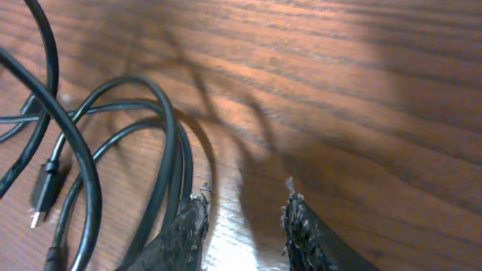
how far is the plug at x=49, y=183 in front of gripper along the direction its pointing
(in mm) roughly 57 mm
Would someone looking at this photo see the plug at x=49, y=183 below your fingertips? no
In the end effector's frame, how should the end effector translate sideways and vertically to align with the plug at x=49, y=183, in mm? left by 124 mm / down by 23 mm
